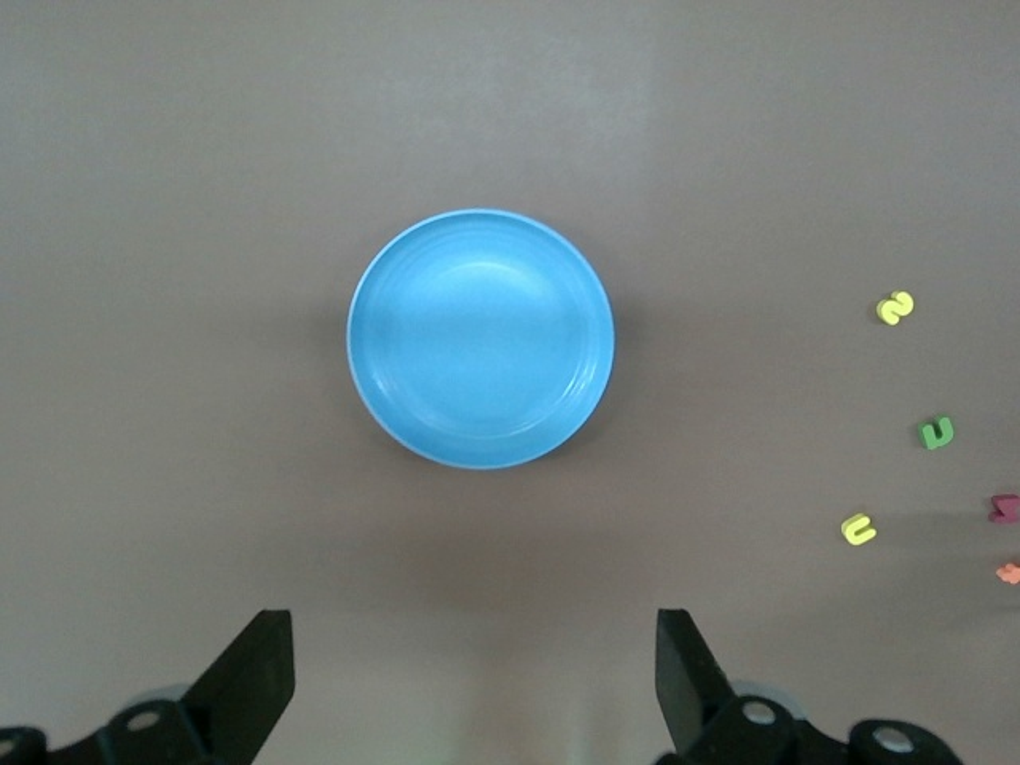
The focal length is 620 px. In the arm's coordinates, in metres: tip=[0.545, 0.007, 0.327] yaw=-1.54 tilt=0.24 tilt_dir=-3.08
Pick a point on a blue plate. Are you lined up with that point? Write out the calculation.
Blue plate: at (480, 322)
Going straight down, the gripper lands at: (497, 332)
Gap right in the image ≈ -0.013 m
Gap up in the image ≈ 0.007 m
Image right, in the arm's axes = (cos(yaw), sin(yaw)) = (cos(-1.54), sin(-1.54)) = (0.031, -1.000)
Image up, in the arm's axes = (-sin(yaw), cos(yaw)) = (1.000, 0.031)
Move = gap right × image right + gap up × image up = -0.013 × (0.031, -1.000) + 0.007 × (1.000, 0.031) = (0.007, 0.013) m
Target = tip + move = (0.545, 0.007) + (0.007, 0.013) = (0.552, 0.020) m
Length of the move = √(0.007² + 0.013²) = 0.015 m
Lined up (within 0.02 m)? 0.015 < 0.02, so yes
